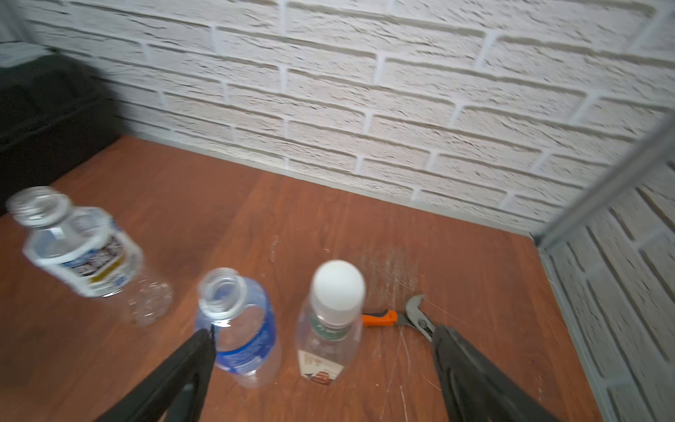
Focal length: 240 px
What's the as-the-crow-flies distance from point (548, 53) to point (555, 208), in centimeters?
~28.9 centimeters.
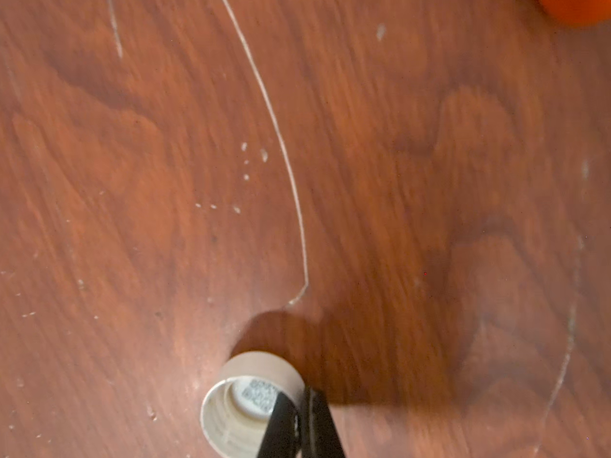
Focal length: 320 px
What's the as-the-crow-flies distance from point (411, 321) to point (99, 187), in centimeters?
~9.6 centimeters.
